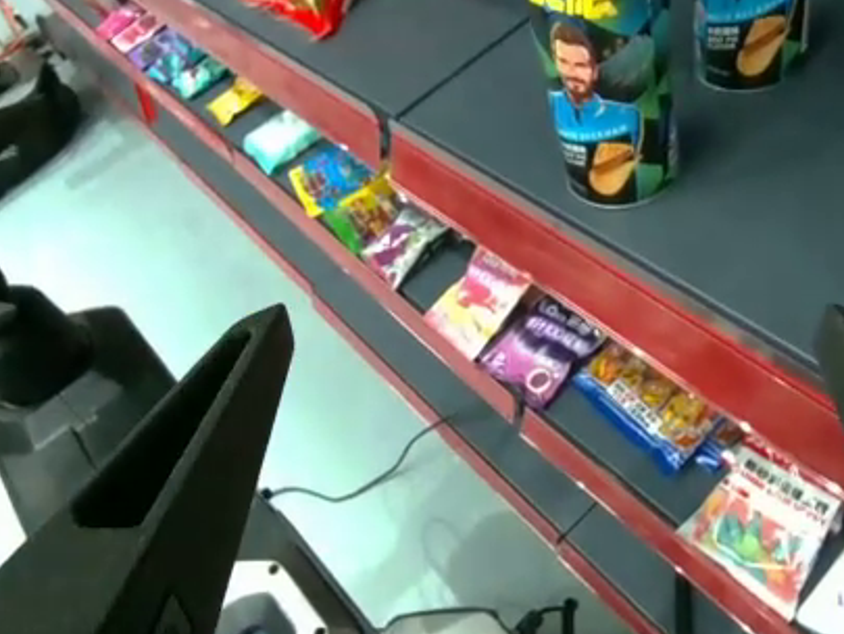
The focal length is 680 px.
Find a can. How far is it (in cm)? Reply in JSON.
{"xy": [599, 15], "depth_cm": 28.1}
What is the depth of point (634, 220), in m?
0.37
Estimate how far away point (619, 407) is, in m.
0.74
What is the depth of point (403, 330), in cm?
146.1
